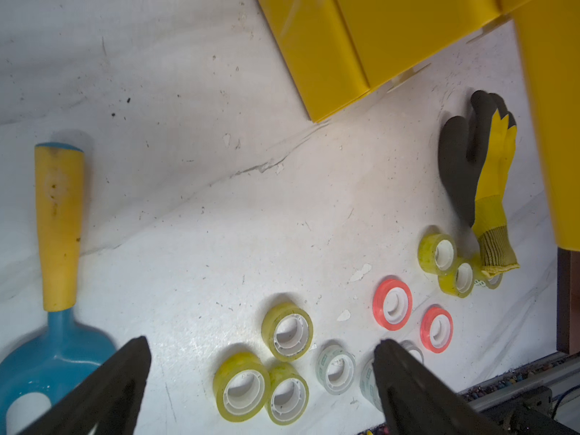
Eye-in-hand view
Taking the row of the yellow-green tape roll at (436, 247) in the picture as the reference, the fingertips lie below it.
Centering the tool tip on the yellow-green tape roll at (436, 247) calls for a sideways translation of 20.7cm right.
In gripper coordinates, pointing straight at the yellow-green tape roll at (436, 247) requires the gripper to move down.
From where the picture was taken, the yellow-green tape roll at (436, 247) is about 29.5cm away.
